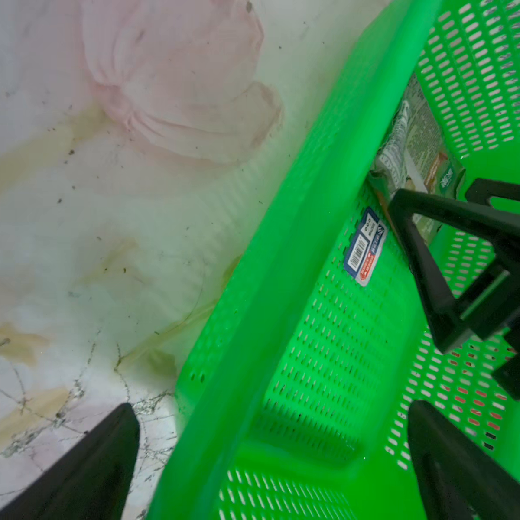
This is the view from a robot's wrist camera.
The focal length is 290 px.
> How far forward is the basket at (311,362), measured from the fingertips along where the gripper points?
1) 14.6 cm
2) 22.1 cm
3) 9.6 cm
3
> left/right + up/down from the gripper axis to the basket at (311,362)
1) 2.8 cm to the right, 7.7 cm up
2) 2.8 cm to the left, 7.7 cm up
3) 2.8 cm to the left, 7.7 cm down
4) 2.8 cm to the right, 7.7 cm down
4
